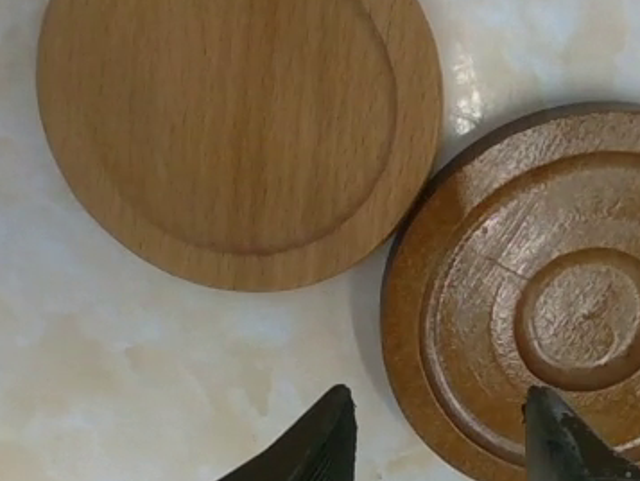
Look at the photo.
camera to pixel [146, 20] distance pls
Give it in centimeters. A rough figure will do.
18 cm
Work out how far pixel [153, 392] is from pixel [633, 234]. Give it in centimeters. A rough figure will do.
13 cm
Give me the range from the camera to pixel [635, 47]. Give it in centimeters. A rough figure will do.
18 cm
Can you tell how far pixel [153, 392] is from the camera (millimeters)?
214 mm
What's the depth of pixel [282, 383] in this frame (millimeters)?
211 mm
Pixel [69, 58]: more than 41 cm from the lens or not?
no
